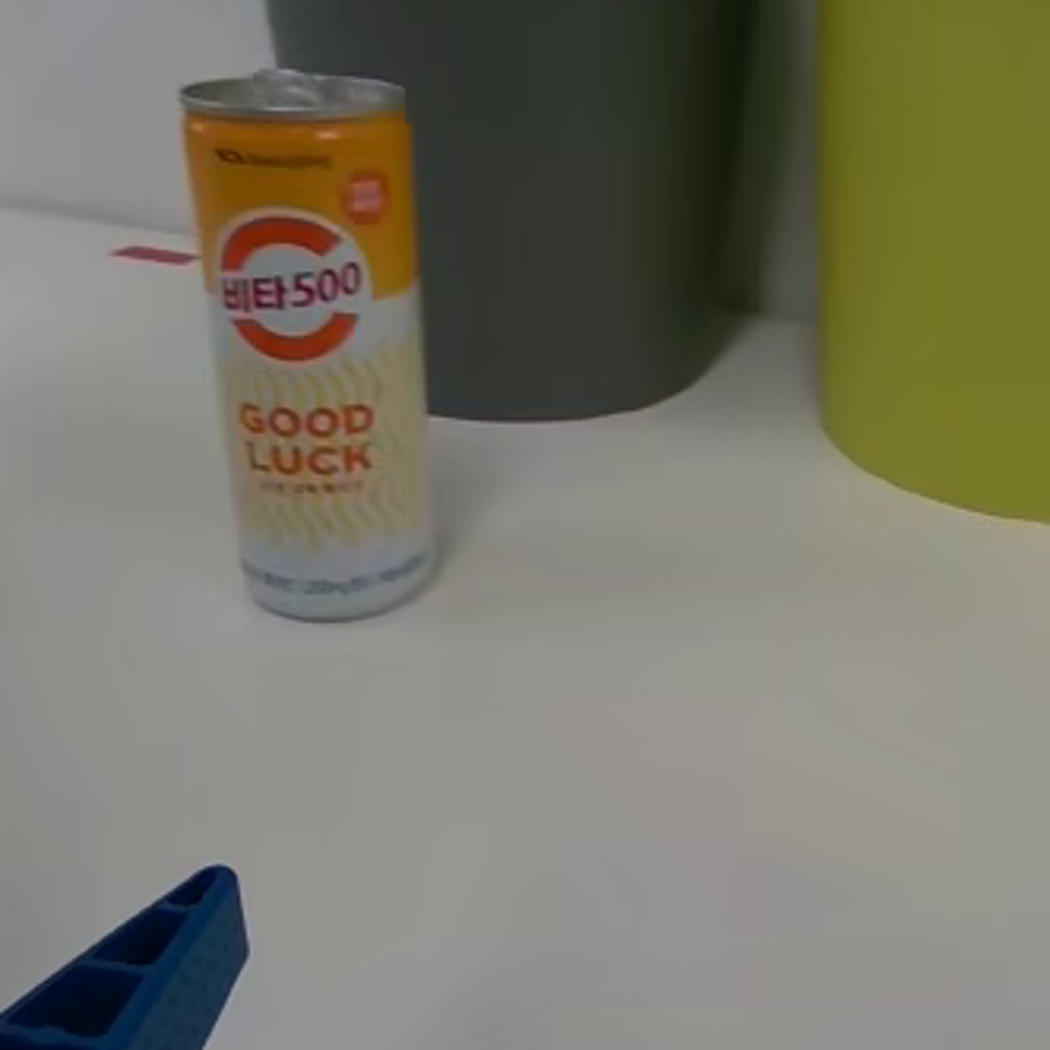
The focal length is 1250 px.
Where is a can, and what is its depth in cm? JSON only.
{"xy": [305, 216], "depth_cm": 28.0}
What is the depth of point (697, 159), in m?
0.445
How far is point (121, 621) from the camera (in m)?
0.330
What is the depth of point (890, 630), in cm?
34.4
